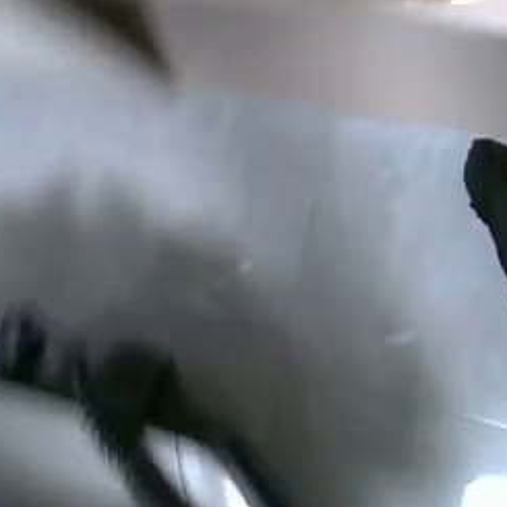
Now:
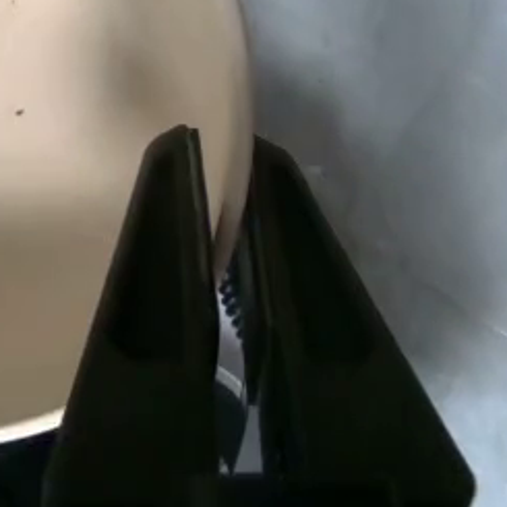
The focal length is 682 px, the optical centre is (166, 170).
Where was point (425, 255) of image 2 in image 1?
[371, 373]
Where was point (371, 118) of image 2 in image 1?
[270, 263]
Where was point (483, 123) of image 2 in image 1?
[367, 232]
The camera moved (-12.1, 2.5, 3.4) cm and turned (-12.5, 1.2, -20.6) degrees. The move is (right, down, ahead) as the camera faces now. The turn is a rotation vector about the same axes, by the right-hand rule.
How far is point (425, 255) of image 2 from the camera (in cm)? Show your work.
In image 1: (371, 373)
Lens distortion: small
With the camera's turn undone = (371, 373) rotated by (12.5, -1.2, 20.6) degrees = (292, 274)
Shift in x = 292 - 425 = -133 px
Pixels from centre = 292 - 166 = 126 px
Depth = (focal length * move right - pixels from centre * move ahead) / shift = (682 * (-12.1) - 126 * 3.4) / (-133) = (-8252.2 - 428.4) / (-133) = -8680.6 / (-133) = 65.3 cm
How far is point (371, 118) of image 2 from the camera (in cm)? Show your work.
In image 1: (270, 263)
Lens distortion: small
With the camera's turn undone = (270, 263) rotated by (12.5, -1.2, 20.6) degrees = (242, 144)
Shift in x = 242 - 371 = -129 px
Pixels from centre = 242 - 166 = 76 px
Depth = (focal length * move right - pixels from centre * move ahead) / shift = (682 * (-12.1) - 76 * 3.4) / (-129) = (-8252.2 - 258.4) / (-129) = -8510.6 / (-129) = 66.0 cm
